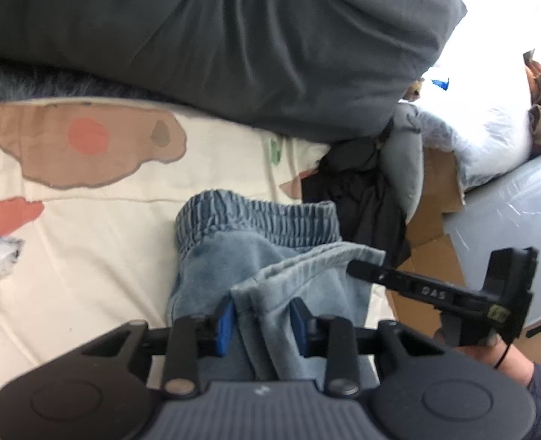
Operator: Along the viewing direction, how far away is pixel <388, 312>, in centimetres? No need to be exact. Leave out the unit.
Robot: 58
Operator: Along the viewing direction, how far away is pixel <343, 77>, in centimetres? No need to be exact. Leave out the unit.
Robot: 36
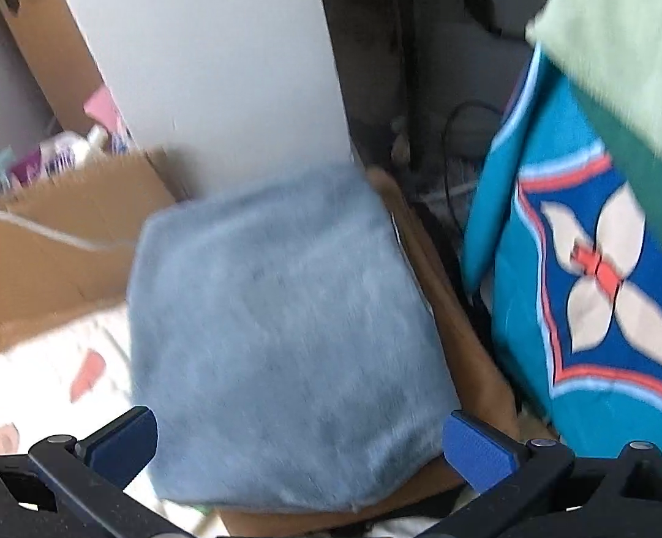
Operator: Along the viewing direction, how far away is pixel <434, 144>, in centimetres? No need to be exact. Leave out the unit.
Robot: 69
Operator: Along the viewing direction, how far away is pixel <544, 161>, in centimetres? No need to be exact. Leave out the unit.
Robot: 28
